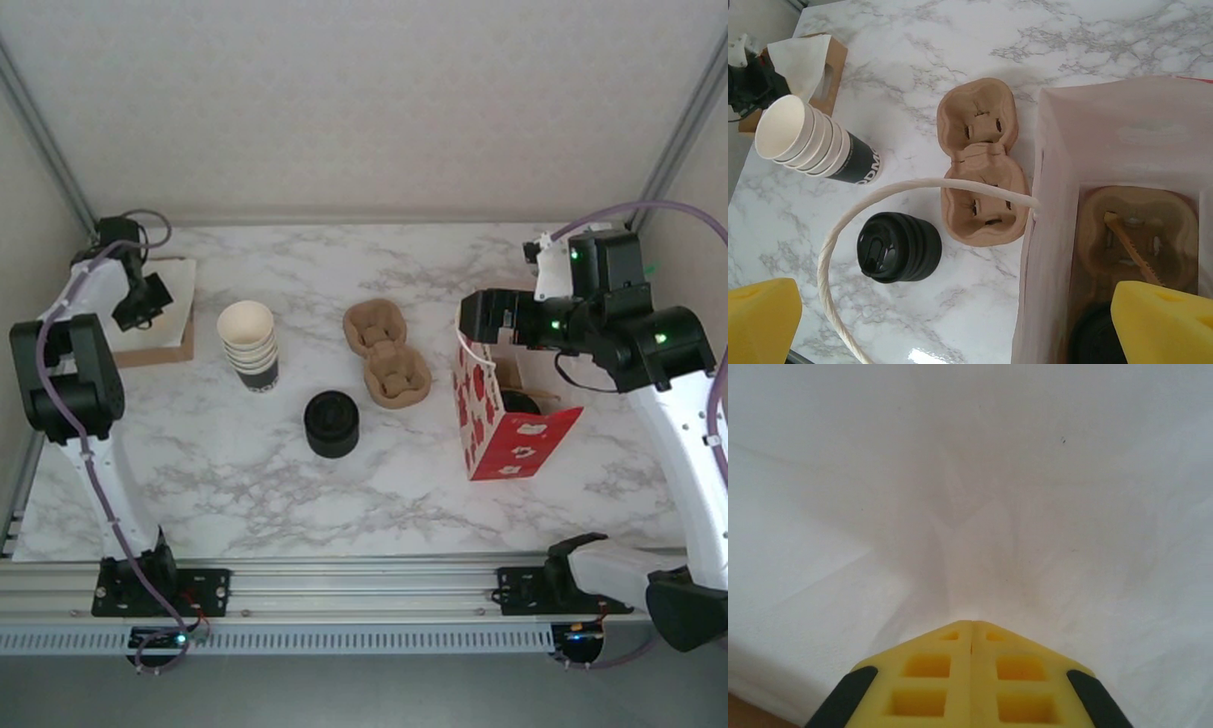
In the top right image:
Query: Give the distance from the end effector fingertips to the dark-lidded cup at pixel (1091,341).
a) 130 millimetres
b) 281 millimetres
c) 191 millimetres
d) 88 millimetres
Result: c
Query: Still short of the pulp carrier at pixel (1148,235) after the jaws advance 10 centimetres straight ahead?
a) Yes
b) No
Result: a
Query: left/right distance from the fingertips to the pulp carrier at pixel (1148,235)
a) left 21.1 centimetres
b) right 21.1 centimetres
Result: b
